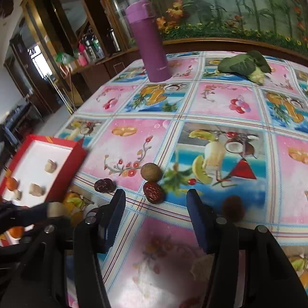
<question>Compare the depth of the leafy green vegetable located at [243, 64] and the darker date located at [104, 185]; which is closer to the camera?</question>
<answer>darker date</answer>
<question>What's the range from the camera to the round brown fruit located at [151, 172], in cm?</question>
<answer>16.1</answer>
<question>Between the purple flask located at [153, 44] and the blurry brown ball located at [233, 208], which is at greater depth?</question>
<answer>purple flask</answer>
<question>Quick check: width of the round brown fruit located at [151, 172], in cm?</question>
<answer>2.5</answer>
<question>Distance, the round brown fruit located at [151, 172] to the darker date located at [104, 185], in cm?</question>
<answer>6.2</answer>
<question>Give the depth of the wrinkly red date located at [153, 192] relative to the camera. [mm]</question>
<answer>147</answer>
